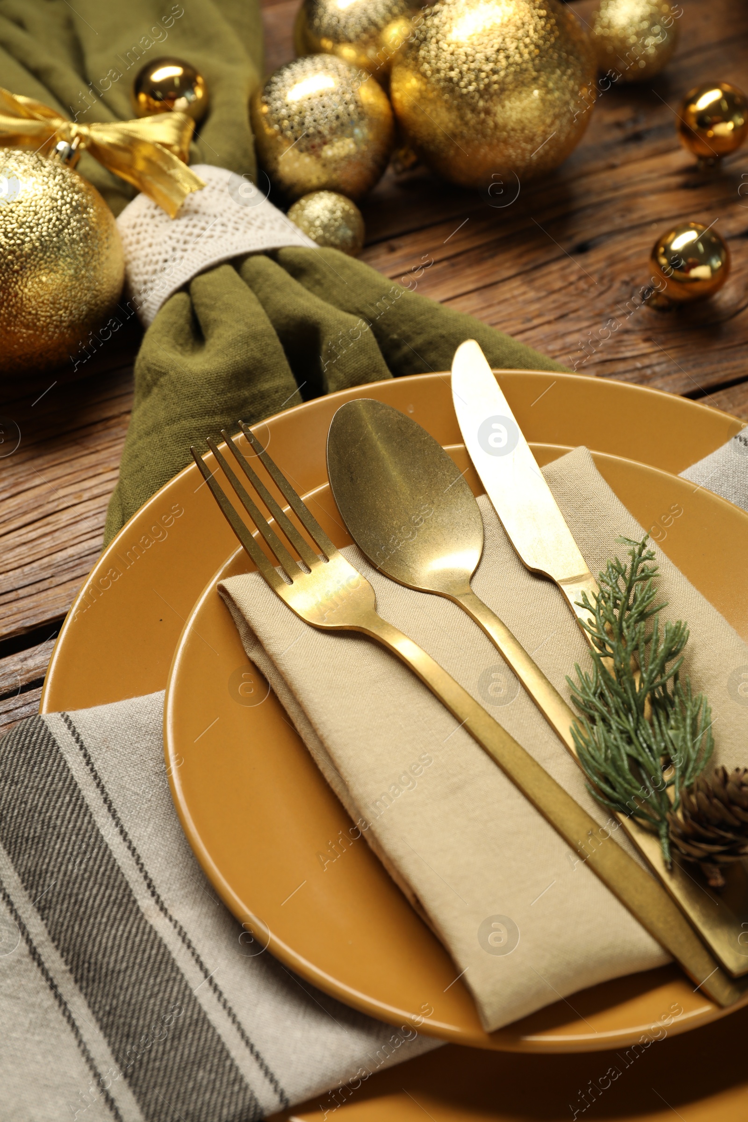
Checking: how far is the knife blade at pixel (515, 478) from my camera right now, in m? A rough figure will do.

0.29m.

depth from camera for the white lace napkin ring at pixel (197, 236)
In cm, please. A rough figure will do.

38cm.

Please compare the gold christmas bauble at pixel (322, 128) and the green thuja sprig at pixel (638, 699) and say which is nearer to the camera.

The green thuja sprig.

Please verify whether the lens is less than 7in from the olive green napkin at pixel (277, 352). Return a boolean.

False

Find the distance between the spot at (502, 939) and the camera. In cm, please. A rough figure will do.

22cm.

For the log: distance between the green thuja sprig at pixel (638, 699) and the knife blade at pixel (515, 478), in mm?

71mm.

